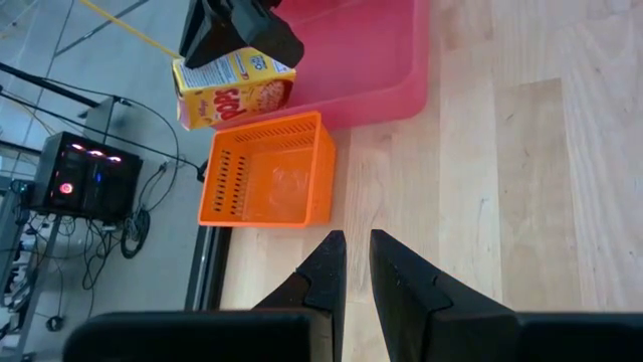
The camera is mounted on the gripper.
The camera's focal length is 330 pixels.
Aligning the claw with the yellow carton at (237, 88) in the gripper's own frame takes 9.9 centimetres left and 3.4 centimetres up.
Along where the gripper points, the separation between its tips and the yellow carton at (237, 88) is 24.7 centimetres.
